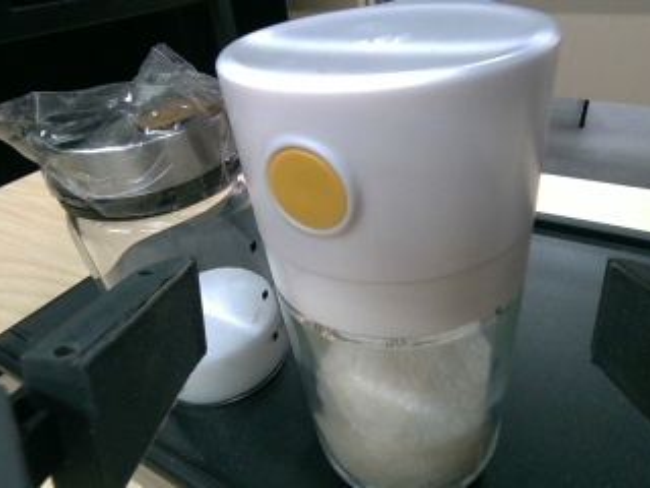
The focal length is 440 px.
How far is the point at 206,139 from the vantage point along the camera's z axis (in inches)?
4.79

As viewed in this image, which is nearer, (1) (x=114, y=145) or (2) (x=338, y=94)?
(2) (x=338, y=94)

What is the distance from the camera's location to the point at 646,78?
116.1 centimetres

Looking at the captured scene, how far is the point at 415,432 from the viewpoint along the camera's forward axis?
0.10m

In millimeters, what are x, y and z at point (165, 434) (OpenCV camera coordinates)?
(-58, 70, 166)

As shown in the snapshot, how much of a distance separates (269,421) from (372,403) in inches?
3.02

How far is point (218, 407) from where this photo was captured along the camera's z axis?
0.17 meters

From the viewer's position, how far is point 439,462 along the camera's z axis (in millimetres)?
115

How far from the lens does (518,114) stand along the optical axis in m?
0.06

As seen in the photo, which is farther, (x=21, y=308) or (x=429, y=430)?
(x=21, y=308)

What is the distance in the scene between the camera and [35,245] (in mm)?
306

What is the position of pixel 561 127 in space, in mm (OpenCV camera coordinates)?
(1073, -529, 1917)

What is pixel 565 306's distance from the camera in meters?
0.19

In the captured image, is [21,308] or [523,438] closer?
[523,438]

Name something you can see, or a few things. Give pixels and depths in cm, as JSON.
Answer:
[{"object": "white-capped jar", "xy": [388, 245], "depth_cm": 6.9}]

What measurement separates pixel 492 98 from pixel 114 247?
11.0 centimetres

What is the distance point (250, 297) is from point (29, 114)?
8.3 centimetres

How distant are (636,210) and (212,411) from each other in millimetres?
272
